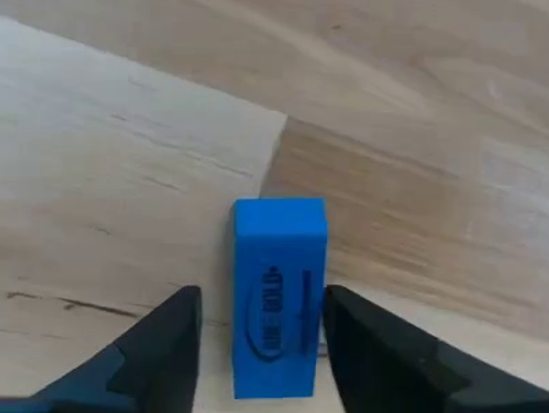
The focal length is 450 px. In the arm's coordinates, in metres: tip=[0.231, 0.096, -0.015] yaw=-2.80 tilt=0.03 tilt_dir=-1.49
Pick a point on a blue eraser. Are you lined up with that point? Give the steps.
Blue eraser: at (279, 224)
Spot straight below the gripper: (268, 304)
Error right in the image ≈ 0.001 m
Error up in the image ≈ 0.022 m
Image right, in the arm's axes = (cos(yaw), sin(yaw)) = (cos(-2.80), sin(-2.80)) = (-0.942, -0.335)
Image up, in the arm's axes = (-sin(yaw), cos(yaw)) = (0.335, -0.942)
Move = error right × image right + error up × image up = 0.001 × (-0.942, -0.335) + 0.022 × (0.335, -0.942) = (0.006, -0.021) m
Goal = tip + move = (0.231, 0.096) + (0.006, -0.021) = (0.237, 0.075) m
Length of the move = √(0.006² + (-0.021)²) = 0.022 m
Lined up (within 0.02 m)? 0.022 ≥ 0.02, so no
